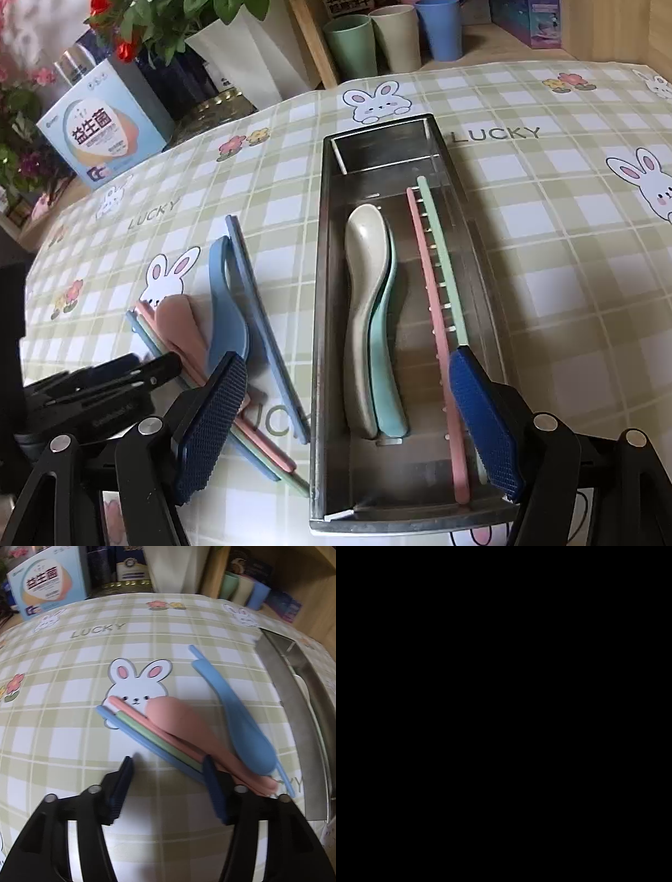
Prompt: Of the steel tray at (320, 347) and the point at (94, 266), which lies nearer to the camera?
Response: the steel tray at (320, 347)

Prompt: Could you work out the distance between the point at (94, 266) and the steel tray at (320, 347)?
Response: 39.0 centimeters

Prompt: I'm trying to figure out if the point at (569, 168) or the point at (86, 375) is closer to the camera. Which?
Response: the point at (86, 375)

